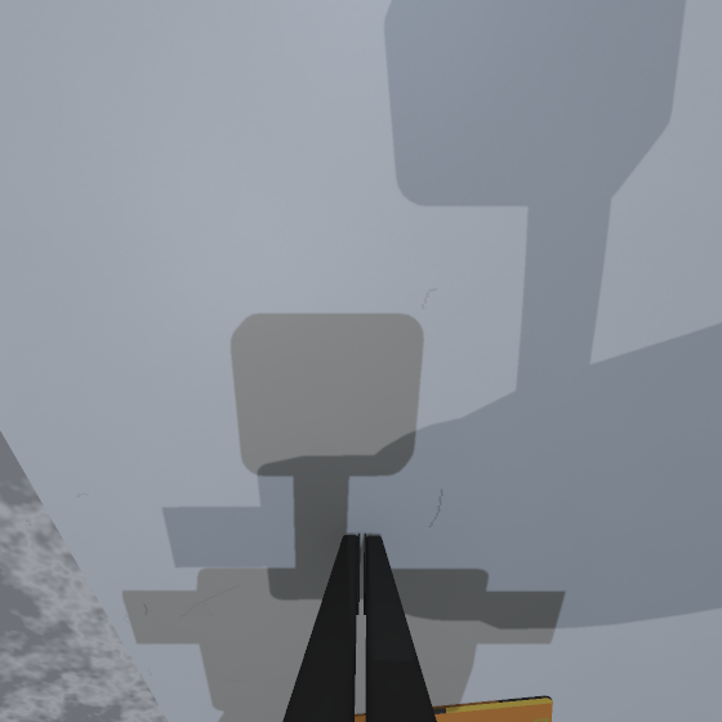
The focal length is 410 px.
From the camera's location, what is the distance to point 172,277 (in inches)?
3.44

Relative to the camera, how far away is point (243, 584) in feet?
0.402

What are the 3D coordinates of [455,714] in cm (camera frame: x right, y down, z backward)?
(3.4, 12.9, -14.8)

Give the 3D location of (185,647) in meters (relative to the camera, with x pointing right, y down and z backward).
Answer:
(-0.057, 0.094, -0.133)

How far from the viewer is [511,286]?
8.9 centimetres

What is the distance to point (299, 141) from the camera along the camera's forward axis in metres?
0.078

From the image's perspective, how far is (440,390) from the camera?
99 millimetres

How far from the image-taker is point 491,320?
9.2cm

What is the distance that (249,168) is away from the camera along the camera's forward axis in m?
0.079

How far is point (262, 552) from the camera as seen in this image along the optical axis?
118 mm

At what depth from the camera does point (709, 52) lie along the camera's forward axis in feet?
0.241
